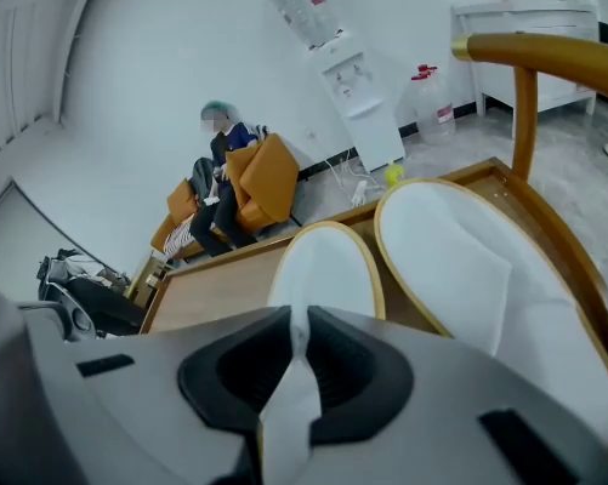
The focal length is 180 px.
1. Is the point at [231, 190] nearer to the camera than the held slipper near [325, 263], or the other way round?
held slipper near [325, 263]
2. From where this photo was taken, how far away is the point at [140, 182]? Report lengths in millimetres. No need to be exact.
1785
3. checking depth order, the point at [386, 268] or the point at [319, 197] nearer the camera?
point at [386, 268]
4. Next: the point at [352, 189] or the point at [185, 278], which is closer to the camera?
point at [185, 278]
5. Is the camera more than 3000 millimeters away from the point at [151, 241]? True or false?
False.
